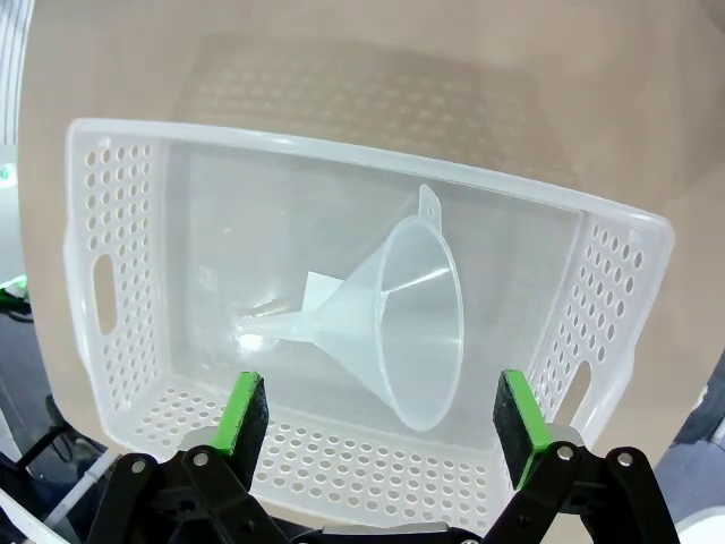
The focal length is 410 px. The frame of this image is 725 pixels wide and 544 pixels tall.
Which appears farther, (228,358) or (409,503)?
(228,358)

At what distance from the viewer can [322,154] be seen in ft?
0.507

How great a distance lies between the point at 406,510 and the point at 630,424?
177mm

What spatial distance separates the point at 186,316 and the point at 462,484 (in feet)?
0.760

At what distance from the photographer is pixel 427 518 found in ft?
0.753

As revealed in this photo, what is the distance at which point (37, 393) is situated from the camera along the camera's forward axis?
1662 millimetres

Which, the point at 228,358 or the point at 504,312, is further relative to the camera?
the point at 228,358

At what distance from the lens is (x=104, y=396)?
22.8 cm

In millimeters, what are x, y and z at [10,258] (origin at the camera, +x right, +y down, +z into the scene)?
(-469, -26, 395)

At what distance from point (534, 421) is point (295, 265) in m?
0.179

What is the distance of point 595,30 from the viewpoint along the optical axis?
173 mm

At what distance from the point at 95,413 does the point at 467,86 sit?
0.437 metres

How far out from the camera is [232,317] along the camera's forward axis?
0.272m

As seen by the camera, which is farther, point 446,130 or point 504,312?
point 504,312

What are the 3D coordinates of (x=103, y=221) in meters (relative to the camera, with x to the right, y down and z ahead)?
(-0.150, -0.033, 0.201)

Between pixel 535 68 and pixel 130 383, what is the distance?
32.9 centimetres

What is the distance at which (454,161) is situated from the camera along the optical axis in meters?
0.215

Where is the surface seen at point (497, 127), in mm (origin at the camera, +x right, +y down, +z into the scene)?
(71, -82, 203)

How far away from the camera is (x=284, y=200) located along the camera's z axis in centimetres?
23.8

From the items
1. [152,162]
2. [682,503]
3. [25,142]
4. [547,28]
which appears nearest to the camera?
[547,28]

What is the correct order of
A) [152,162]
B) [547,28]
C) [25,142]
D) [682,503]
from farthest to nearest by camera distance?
1. [682,503]
2. [25,142]
3. [152,162]
4. [547,28]

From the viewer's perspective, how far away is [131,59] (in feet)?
0.723

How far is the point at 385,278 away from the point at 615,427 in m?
0.206
